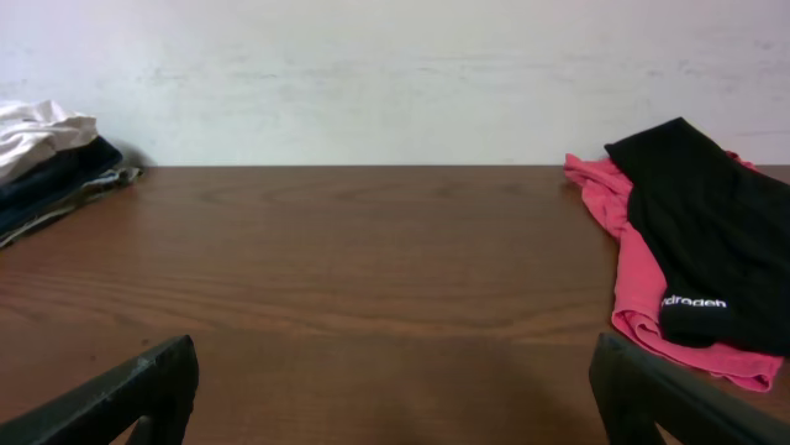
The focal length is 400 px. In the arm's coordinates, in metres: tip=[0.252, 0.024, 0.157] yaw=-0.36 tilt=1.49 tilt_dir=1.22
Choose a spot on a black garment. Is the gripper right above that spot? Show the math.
Black garment: pixel (704, 235)
Where the gripper would land: below the image
Gap right in the image: about 0.300 m
Gap up in the image: about 0.275 m
Image right, in the arm's axes = (cos(yaw), sin(yaw)) = (cos(-0.36), sin(-0.36)) = (0.936, -0.352)
Image up, in the arm's axes = (-sin(yaw), cos(yaw)) = (0.352, 0.936)
Move = gap right * image right + gap up * image up = 0.300 * (0.936, -0.352) + 0.275 * (0.352, 0.936) = (0.378, 0.152) m
Target = tip + move = (0.252, 0.024) + (0.378, 0.152) = (0.630, 0.176) m
Distance to move = sqrt(0.378^2 + 0.152^2) = 0.407 m
Lined up (within 0.02 m)? 0.407 >= 0.02, so no
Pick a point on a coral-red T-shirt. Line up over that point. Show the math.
Coral-red T-shirt: pixel (630, 284)
Where the gripper would land: below the image
Gap right in the image: about 0.193 m
Gap up in the image: about 0.208 m
Image right, in the arm's axes = (cos(yaw), sin(yaw)) = (cos(-0.36), sin(-0.36)) = (0.936, -0.352)
Image up, in the arm's axes = (-sin(yaw), cos(yaw)) = (0.352, 0.936)
Move = gap right * image right + gap up * image up = 0.193 * (0.936, -0.352) + 0.208 * (0.352, 0.936) = (0.254, 0.127) m
Target = tip + move = (0.252, 0.024) + (0.254, 0.127) = (0.506, 0.151) m
Distance to move = sqrt(0.254^2 + 0.127^2) = 0.284 m
Lined up before the move (within 0.02 m)? 0.284 >= 0.02, so no
